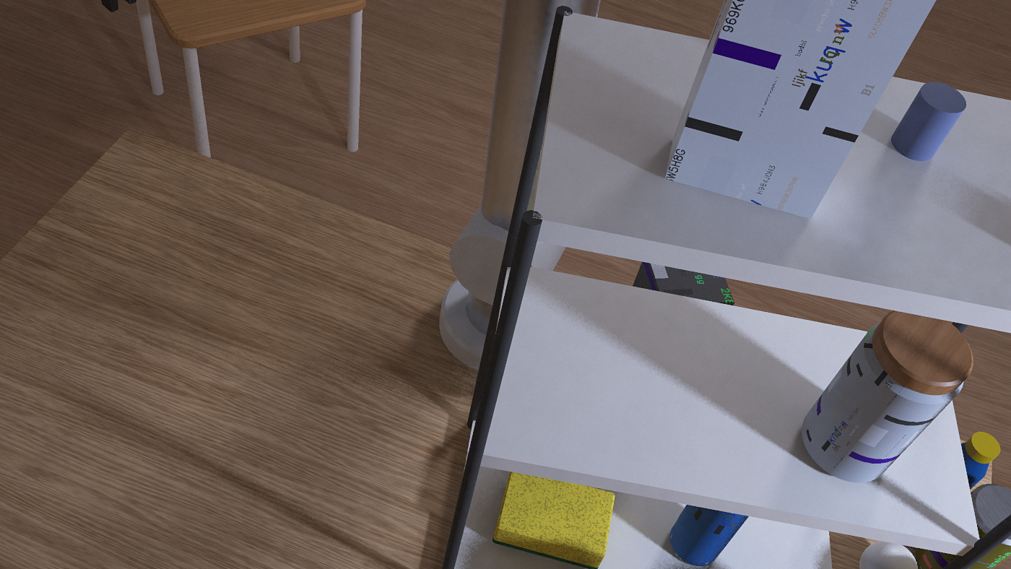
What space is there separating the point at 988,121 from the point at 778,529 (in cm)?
52.9

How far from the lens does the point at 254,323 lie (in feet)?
3.622

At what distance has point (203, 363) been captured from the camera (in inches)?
41.79

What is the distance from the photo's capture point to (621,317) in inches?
32.44

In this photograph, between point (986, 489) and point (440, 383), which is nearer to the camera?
point (986, 489)

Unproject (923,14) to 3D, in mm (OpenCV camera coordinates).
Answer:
(191, -124, 442)

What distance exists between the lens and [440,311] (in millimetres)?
1122

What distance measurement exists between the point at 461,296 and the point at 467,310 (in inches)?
1.06

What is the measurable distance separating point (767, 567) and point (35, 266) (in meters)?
0.874

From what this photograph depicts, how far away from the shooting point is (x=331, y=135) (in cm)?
251.9

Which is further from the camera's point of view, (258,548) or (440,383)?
(440,383)

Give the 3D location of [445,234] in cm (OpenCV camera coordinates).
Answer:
(-14.8, -12.3, 236.1)

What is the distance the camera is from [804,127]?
503mm

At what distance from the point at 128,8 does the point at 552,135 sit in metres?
2.514

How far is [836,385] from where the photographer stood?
71.7cm

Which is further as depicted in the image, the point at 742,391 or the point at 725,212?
the point at 742,391

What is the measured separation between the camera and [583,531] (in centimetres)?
94.1
